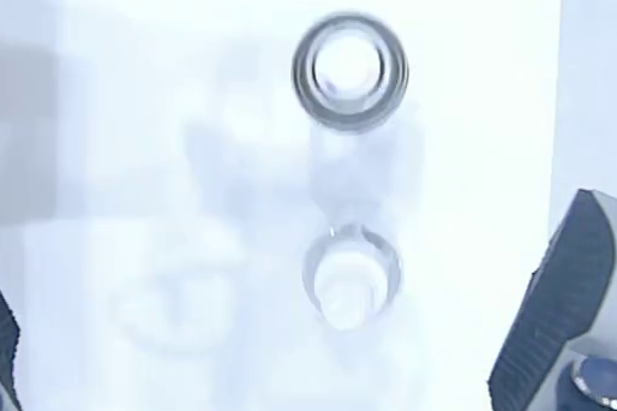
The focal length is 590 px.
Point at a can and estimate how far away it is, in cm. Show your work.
Location: (351, 69)
Edges: (293, 72), (408, 72)
Span in pixels = 408 - 293 = 115 px
Physical span ≈ 4.4 cm
Depth = focal length · physical span / span in pixels = 590 · 4.4 / 115 = 22.6 cm
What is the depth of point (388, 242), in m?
0.311
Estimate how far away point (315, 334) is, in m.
0.324
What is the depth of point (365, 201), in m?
0.311
